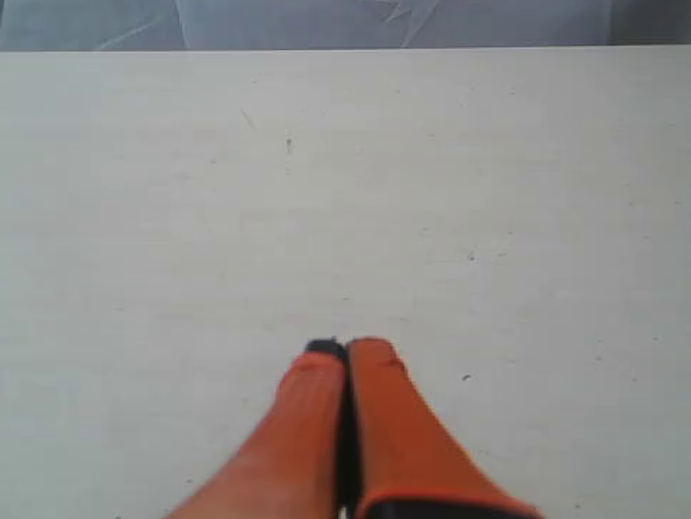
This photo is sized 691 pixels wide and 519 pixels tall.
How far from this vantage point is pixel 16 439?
0.33m

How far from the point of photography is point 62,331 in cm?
37.8

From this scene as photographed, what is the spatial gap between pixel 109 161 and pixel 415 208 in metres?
0.23

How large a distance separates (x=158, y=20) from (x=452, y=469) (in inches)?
31.36

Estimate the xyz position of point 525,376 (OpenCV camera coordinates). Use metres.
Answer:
(0.085, 0.055, 0.341)

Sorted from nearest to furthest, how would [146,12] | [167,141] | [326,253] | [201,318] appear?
[201,318]
[326,253]
[167,141]
[146,12]

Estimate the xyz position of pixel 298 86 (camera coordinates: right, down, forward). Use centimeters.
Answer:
(-4.0, -14.9, 60.0)

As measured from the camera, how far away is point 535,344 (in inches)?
14.02

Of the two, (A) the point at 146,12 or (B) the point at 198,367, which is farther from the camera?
(A) the point at 146,12

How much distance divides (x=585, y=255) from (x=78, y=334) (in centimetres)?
28.2

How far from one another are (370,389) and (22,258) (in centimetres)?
38.3

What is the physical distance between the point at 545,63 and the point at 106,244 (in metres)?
0.41

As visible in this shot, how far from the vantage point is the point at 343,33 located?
77.0 cm

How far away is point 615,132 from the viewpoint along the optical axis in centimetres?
51.6

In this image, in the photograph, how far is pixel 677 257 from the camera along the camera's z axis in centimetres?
40.4

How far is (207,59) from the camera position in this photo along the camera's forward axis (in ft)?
2.14

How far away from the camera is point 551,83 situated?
0.58m

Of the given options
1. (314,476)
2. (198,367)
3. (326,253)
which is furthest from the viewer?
(326,253)

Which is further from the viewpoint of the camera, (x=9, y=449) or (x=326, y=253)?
(x=326, y=253)

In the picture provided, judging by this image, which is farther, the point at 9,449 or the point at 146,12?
the point at 146,12

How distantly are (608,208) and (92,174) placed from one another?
0.35 metres

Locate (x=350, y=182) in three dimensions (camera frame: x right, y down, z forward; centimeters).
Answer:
(0.3, -5.2, 47.8)

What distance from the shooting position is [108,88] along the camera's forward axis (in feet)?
2.01
